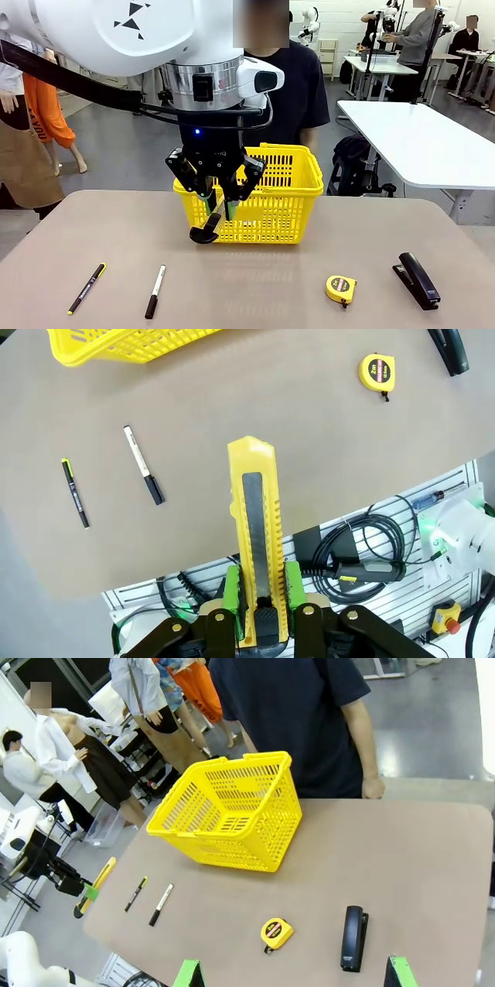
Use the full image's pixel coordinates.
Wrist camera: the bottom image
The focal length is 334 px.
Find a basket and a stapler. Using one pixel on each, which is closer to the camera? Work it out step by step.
Basket: pixel (225, 812), depth ≈ 100.3 cm
Stapler: pixel (353, 936), depth ≈ 57.6 cm
Comparison: 57.6 < 100.3
Answer: stapler
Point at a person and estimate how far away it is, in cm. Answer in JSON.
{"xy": [299, 697], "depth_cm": 82.3}
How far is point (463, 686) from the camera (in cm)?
246.8
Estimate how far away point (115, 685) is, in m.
1.806
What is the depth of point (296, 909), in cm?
71.3
